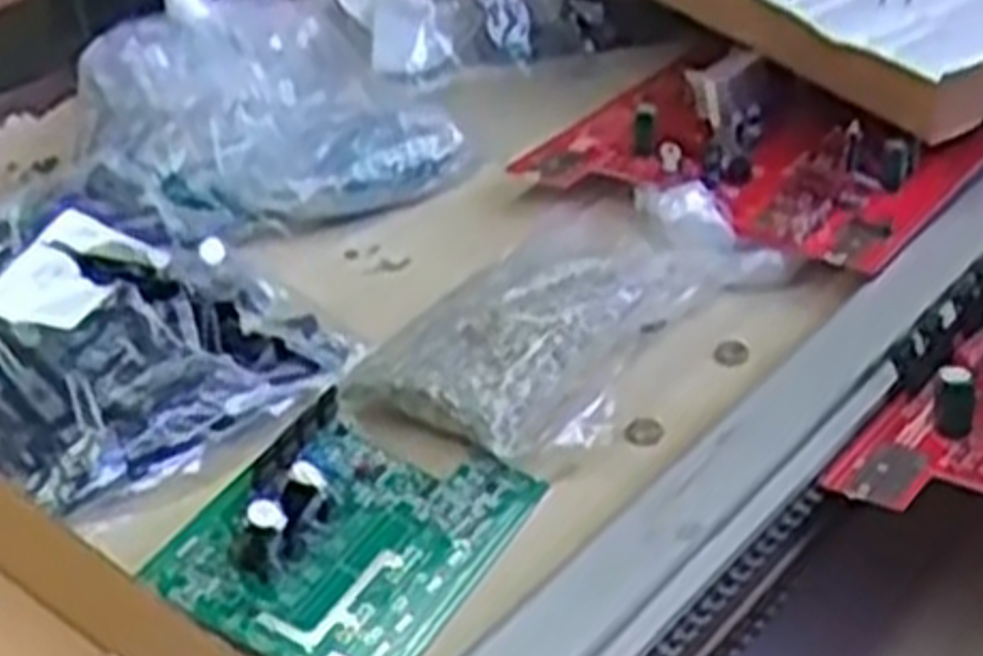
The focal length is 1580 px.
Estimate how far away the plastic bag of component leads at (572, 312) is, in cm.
68.0
